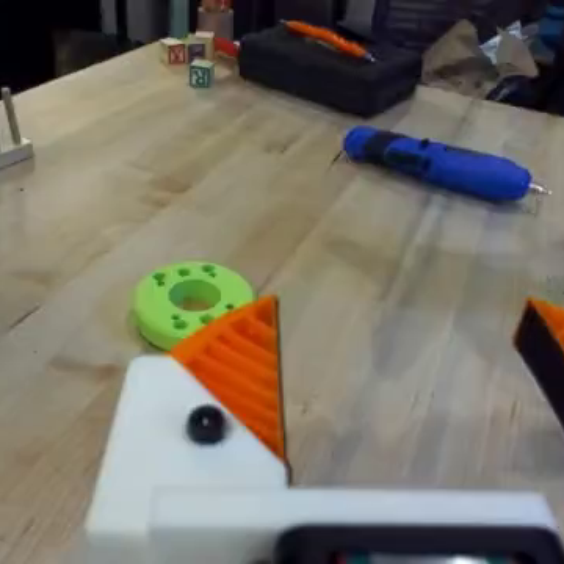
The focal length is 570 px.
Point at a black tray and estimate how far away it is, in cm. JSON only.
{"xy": [326, 63], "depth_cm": 76.7}
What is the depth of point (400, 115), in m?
0.81
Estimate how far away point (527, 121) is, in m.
0.84
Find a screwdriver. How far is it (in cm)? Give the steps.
Location: (441, 163)
Endpoints: (342, 141), (547, 192)
Size in the image = sqrt((547 - 342)^2 + (192 - 141)^2) = 211 px
Actual size ≈ 24.2 cm
Distance = focal length * actual size / size in the image = 570 * 24.2 / 211 = 65.4 cm
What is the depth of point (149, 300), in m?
0.41
